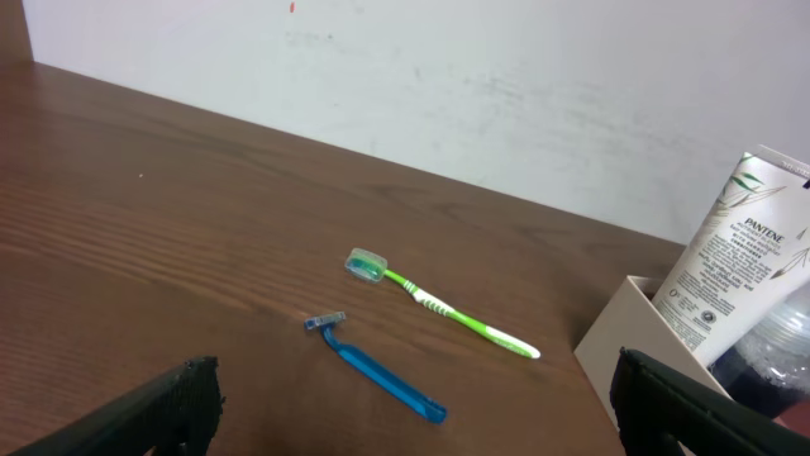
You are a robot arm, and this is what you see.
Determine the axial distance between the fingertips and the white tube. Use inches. Approx. 5.3in
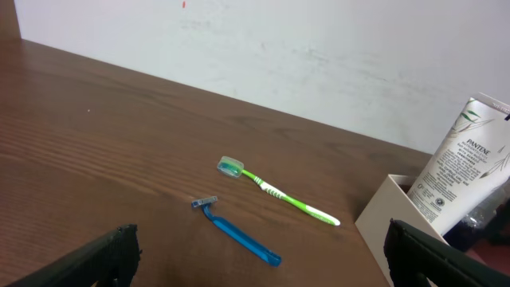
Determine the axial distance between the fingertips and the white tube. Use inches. Approx. 5.3in
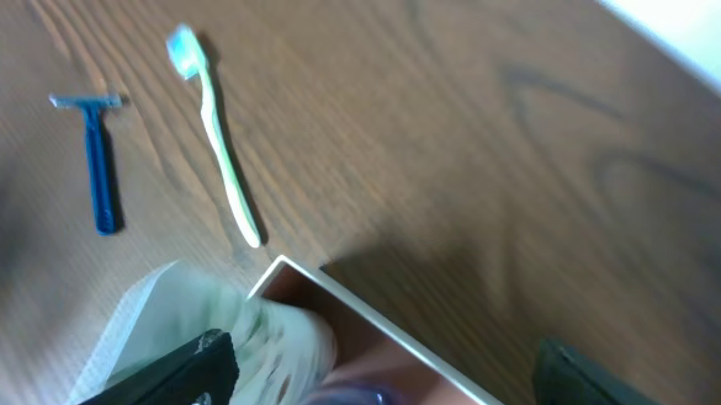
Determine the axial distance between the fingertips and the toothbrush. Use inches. Approx. 10.4in
